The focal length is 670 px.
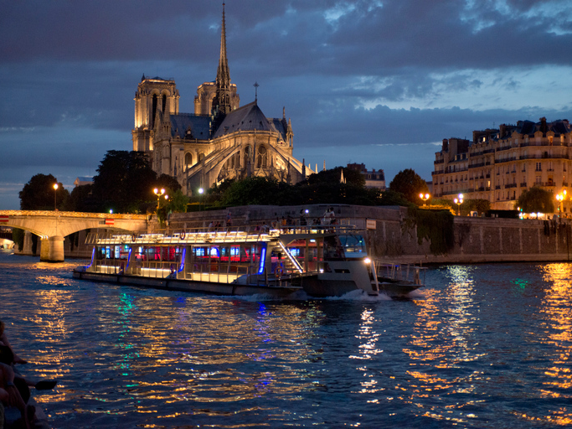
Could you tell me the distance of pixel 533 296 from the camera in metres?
32.4

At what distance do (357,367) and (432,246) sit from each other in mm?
47163

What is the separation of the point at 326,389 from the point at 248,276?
18021mm

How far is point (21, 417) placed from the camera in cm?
805

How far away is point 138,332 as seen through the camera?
2053 cm

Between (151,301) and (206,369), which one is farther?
(151,301)

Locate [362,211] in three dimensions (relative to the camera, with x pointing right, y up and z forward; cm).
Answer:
(612, 23, 5409)

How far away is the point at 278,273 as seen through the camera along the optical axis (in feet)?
101

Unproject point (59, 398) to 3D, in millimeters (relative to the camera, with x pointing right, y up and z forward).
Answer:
(-4179, -3386, 12467)

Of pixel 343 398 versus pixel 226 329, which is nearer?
pixel 343 398

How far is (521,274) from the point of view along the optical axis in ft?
160

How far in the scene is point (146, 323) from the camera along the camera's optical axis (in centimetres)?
2258

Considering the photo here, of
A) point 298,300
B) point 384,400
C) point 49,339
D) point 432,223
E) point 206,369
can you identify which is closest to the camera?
point 384,400

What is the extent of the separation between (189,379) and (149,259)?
26.8 metres

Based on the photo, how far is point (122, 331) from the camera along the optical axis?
20632 millimetres

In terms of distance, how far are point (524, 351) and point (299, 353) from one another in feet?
19.3

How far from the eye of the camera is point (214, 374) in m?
14.4

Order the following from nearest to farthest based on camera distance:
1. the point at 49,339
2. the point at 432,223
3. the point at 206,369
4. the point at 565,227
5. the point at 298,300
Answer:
the point at 206,369 → the point at 49,339 → the point at 298,300 → the point at 432,223 → the point at 565,227

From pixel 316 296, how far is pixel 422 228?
31.8 metres

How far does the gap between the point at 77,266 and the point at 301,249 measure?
35.8 meters

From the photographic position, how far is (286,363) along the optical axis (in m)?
15.8

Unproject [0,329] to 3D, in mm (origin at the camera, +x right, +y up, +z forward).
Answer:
(-4032, -1626, 9567)

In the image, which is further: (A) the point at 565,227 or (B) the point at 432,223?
(A) the point at 565,227
